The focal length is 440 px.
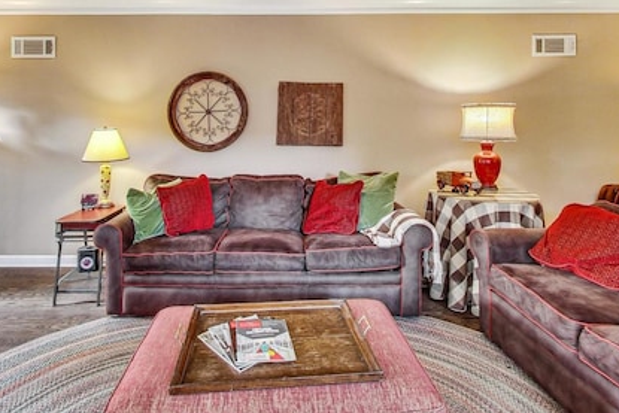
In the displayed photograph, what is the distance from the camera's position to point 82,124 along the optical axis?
392cm

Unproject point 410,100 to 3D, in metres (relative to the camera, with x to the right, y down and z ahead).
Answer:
(0.91, -0.97, 4.06)

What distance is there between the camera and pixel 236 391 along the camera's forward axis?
4.57 feet

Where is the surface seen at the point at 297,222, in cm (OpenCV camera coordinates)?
(-10, 12, 350)

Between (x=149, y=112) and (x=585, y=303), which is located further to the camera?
(x=149, y=112)

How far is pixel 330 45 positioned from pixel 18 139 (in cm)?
299

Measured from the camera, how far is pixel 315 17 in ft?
12.8

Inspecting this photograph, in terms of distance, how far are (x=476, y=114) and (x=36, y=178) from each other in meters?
3.88

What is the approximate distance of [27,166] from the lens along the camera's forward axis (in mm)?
3915

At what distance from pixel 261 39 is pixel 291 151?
1.05 meters

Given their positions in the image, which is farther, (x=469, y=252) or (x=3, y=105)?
(x=3, y=105)

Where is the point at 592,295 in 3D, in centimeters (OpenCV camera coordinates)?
(128, 40, 214)

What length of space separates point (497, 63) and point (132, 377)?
392 cm

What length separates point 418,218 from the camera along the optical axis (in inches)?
120

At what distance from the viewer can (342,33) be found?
3942 millimetres

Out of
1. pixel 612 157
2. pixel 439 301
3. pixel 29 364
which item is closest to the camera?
pixel 29 364

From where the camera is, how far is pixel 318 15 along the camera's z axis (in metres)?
3.91

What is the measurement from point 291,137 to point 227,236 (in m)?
1.26

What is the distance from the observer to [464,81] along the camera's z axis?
407cm

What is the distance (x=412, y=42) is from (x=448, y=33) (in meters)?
0.33

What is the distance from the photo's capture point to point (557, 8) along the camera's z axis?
158 inches

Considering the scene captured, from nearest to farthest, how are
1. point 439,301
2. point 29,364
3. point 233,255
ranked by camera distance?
1. point 29,364
2. point 233,255
3. point 439,301
